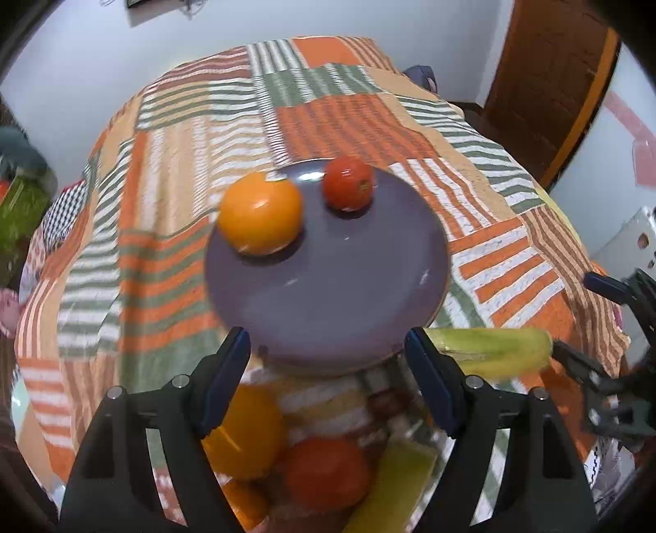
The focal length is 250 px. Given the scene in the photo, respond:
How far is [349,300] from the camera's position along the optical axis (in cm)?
17.8

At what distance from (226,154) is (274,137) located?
0.065 metres

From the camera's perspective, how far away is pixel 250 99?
323mm

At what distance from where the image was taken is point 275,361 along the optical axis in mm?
146

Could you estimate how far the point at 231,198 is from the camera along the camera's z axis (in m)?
0.166

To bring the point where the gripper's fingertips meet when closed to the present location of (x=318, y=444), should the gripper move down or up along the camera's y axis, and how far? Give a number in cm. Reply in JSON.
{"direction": "down", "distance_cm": 6.0}

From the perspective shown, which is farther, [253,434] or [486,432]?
[253,434]

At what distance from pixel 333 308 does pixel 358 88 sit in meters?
0.367

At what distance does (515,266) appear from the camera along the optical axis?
7.36 inches

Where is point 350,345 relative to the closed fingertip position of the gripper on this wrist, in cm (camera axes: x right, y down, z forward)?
(1.4, 1.7, 2.6)

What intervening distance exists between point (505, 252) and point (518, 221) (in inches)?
2.17

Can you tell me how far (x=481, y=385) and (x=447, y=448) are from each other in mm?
96

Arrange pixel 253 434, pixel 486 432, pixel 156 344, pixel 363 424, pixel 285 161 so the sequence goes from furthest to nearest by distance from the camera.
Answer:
pixel 285 161, pixel 156 344, pixel 363 424, pixel 253 434, pixel 486 432

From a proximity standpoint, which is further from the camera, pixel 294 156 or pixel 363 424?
pixel 294 156

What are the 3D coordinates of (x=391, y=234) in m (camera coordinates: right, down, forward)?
(0.052, -0.025, 0.203)

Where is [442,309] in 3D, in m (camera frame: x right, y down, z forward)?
(0.081, 0.032, 0.166)

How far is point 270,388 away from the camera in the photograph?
148mm

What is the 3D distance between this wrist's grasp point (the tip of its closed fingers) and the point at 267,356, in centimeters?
4.8

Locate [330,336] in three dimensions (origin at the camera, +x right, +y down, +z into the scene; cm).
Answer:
(0.1, 4.7, 16.1)

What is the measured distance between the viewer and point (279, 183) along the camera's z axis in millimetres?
170

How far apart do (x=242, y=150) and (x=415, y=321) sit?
0.265 m

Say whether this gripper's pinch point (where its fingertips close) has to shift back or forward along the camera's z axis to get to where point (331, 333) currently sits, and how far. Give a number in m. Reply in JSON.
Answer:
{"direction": "forward", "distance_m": 0.033}

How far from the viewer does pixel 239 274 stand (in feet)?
0.607

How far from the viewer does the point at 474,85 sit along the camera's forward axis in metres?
1.382

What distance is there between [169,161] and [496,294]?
0.383 m

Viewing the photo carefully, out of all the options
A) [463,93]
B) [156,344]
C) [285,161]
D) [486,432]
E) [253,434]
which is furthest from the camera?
[463,93]

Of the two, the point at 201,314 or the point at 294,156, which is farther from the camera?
the point at 294,156
